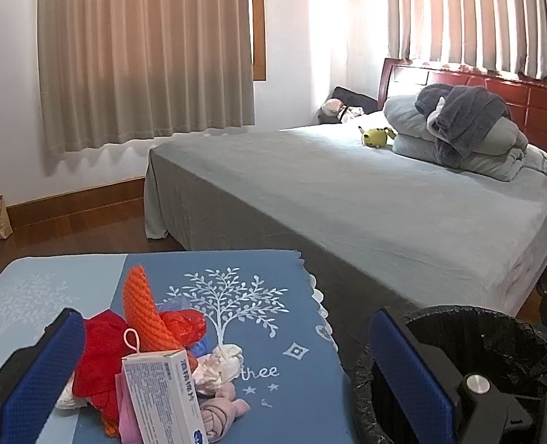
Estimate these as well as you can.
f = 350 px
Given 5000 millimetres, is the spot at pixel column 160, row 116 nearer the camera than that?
yes
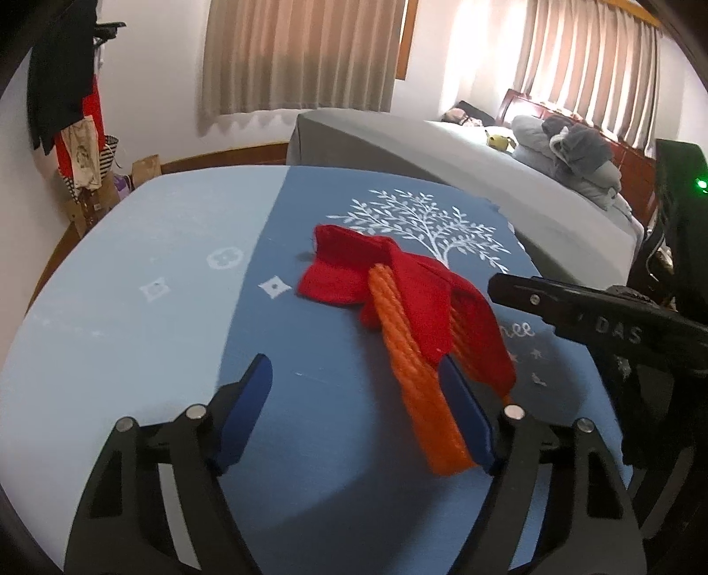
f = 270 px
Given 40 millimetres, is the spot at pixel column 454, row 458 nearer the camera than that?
no
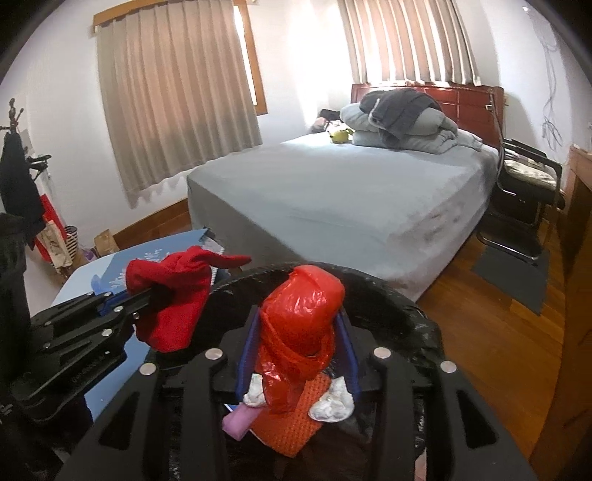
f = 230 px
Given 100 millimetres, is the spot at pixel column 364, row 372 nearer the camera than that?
yes
